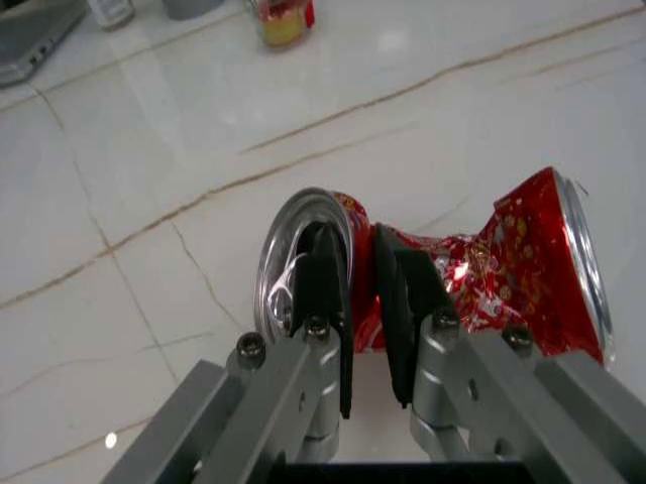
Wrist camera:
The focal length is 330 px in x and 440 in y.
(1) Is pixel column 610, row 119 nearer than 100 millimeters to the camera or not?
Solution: No
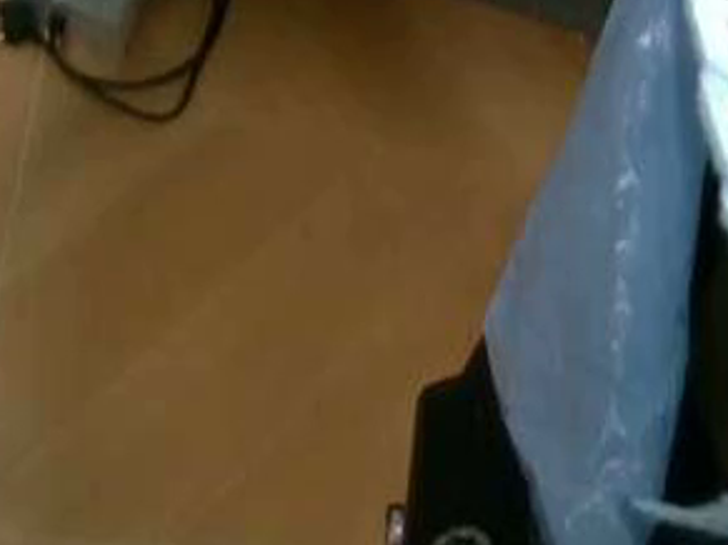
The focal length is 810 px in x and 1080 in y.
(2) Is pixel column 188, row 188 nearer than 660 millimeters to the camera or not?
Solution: No
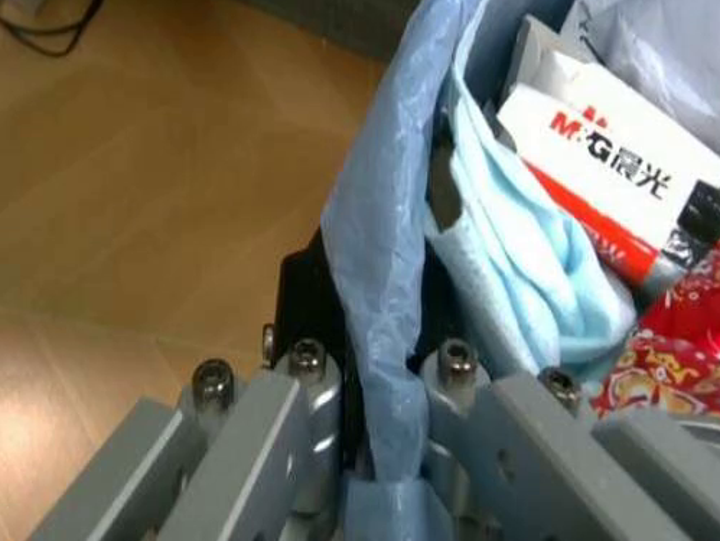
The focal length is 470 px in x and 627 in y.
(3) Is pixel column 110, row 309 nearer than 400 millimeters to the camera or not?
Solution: No
